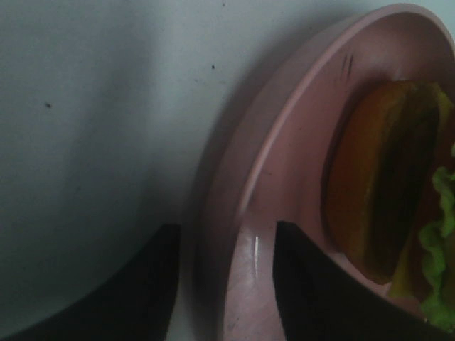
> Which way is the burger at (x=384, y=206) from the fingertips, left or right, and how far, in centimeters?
Probably 6.7cm right.
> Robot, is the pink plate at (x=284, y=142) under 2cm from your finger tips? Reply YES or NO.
NO
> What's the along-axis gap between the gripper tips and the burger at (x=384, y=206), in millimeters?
Something like 31mm.
